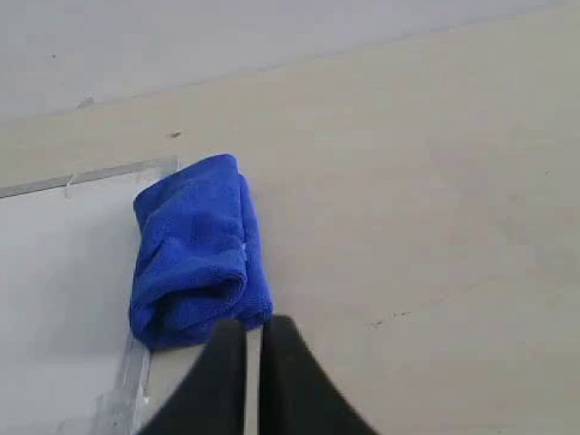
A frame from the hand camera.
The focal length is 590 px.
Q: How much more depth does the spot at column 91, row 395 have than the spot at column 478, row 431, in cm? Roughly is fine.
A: 5 cm
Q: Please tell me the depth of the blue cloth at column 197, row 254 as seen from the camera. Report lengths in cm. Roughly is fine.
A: 38 cm
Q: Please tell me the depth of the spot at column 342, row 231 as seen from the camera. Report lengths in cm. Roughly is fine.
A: 42 cm
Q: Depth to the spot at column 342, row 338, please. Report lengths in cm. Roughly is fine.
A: 34 cm
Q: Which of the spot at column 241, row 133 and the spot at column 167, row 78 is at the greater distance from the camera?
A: the spot at column 167, row 78
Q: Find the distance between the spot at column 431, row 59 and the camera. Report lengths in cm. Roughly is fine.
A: 61 cm
